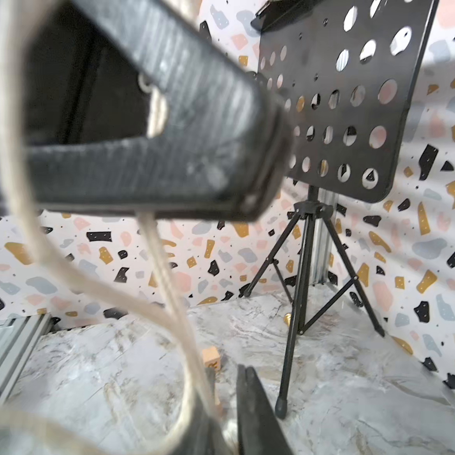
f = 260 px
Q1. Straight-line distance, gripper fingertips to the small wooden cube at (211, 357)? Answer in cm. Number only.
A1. 40.9

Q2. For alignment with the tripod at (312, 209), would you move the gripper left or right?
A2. right

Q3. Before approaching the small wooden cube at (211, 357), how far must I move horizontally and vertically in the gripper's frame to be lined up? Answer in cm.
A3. left 3.2 and down 31.1

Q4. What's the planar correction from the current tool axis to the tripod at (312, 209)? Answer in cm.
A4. right 14.6 and down 8.6

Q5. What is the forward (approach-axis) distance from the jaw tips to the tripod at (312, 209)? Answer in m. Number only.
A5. 0.368

